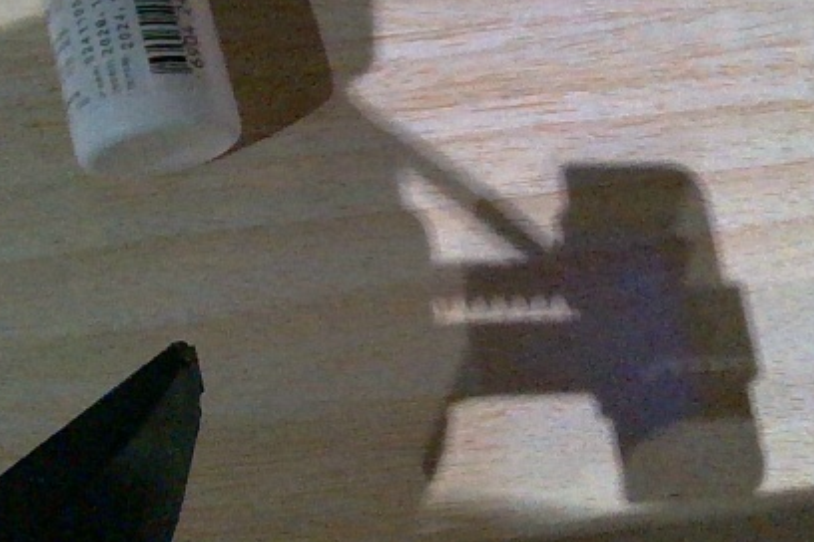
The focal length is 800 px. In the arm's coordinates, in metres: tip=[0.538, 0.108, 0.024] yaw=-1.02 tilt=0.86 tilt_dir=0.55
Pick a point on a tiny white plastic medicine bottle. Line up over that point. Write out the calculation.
Tiny white plastic medicine bottle: pixel (130, 56)
Going straight down, the gripper lands at: (492, 408)
Gap right in the image ~ -0.062 m
Gap up in the image ~ 0.053 m
Image right, in the arm's axes = (cos(yaw), sin(yaw)) = (cos(-1.02), sin(-1.02)) = (0.523, -0.852)
Image up, in the arm's axes = (-sin(yaw), cos(yaw)) = (0.852, 0.523)
Move = gap right * image right + gap up * image up = -0.062 * (0.523, -0.852) + 0.053 * (0.852, 0.523) = (0.013, 0.081) m
New position = tip + move = (0.538, 0.108) + (0.013, 0.081) = (0.551, 0.189) m
Distance to move = sqrt(0.013**2 + 0.081**2) = 0.082 m
Lined up before moving (within 0.02 m)? 0.082 >= 0.02, so no
